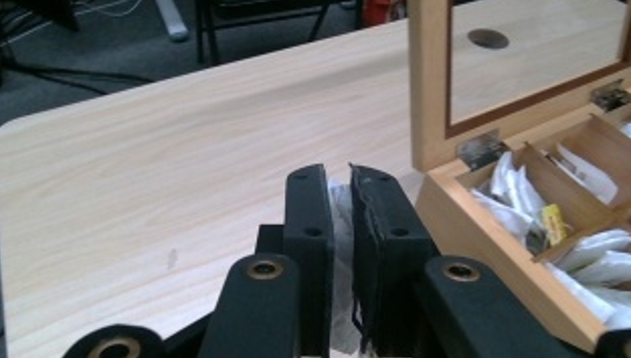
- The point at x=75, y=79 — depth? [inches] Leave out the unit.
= 62.4
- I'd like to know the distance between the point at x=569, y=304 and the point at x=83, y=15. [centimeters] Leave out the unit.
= 219.6
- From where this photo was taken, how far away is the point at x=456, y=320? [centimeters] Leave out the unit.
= 6.3
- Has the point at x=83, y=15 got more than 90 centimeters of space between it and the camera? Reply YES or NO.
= YES
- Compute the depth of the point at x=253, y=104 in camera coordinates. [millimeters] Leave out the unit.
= 447
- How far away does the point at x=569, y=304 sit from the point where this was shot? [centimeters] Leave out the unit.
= 22.5
